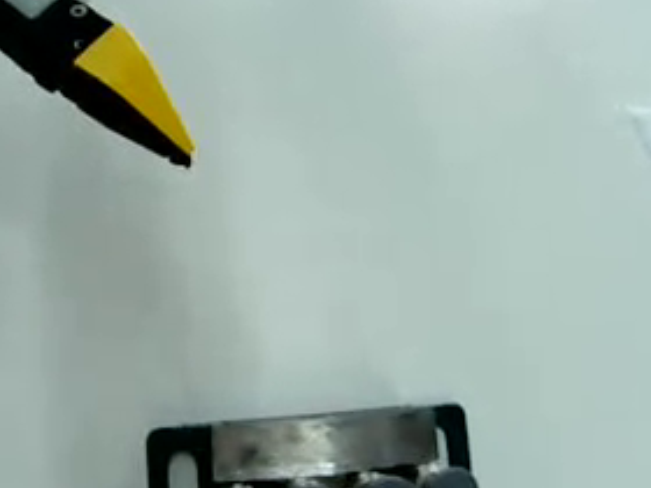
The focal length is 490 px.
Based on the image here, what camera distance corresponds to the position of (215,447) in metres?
0.148

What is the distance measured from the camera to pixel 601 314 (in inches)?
9.74

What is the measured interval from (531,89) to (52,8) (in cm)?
29.3

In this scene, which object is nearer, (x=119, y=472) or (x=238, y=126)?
(x=119, y=472)

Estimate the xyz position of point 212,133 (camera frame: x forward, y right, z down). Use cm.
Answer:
(25.2, -5.8, -5.9)

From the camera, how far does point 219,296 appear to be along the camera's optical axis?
0.708 feet

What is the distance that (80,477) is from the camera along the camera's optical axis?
6.75 inches

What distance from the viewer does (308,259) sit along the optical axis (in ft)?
0.755

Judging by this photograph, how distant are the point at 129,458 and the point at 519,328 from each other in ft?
0.637

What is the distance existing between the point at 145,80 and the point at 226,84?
13.6 centimetres

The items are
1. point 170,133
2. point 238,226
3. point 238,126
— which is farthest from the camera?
point 238,126

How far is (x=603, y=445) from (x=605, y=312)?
73 mm

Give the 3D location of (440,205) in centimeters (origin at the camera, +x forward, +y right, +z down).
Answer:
(25.5, 6.1, -2.1)

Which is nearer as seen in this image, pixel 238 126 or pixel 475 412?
pixel 475 412

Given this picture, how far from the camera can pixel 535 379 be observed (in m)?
0.225

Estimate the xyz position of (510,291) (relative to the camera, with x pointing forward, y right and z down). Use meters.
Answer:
(0.242, 0.096, 0.022)

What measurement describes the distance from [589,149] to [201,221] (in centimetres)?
25.5

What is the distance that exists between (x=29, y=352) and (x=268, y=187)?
14.0 cm

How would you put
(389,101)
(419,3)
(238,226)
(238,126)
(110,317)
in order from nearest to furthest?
1. (110,317)
2. (238,226)
3. (238,126)
4. (389,101)
5. (419,3)

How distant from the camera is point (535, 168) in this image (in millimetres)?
280

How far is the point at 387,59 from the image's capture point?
0.296m

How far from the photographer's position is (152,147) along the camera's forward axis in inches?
5.70

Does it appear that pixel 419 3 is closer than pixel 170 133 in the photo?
No
